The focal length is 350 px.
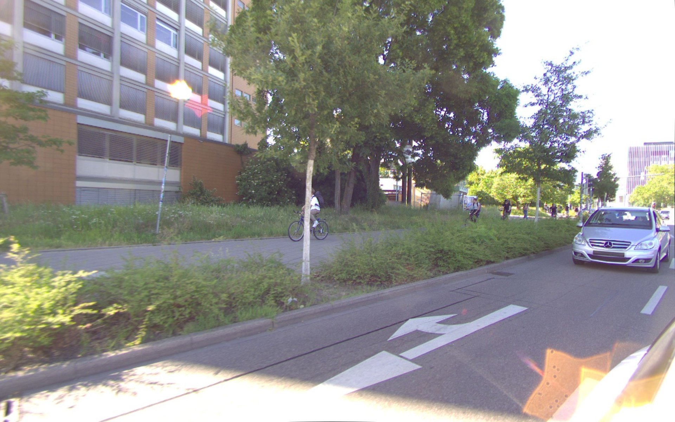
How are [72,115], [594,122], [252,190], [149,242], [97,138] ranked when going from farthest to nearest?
[252,190]
[97,138]
[72,115]
[594,122]
[149,242]

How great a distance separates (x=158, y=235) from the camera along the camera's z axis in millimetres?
10172

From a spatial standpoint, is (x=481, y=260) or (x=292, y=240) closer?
(x=481, y=260)

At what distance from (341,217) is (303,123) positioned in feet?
39.2

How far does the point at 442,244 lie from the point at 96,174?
17.2 meters

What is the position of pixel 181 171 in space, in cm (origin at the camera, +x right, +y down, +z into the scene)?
(-935, -211, 2152)

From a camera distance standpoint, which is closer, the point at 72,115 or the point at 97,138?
the point at 72,115

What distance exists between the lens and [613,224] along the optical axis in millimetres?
9213

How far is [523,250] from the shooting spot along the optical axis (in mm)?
10173

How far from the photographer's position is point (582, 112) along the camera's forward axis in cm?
1214

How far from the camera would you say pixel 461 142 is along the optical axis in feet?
74.2

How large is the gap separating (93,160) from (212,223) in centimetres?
996

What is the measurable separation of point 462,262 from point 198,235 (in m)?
7.60

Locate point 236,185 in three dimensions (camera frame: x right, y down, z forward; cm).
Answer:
(-703, -150, 2547)

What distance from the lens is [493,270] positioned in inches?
331

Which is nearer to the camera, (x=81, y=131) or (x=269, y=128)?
(x=269, y=128)

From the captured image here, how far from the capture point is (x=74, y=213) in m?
10.8

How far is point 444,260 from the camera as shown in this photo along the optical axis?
7.99m

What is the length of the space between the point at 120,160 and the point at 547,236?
22.6m

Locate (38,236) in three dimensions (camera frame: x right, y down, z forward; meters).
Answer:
(-6.94, 0.67, 8.23)

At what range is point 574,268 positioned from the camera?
8.69 metres

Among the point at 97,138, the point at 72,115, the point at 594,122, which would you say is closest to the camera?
the point at 594,122

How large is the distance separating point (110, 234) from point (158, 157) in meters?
12.1
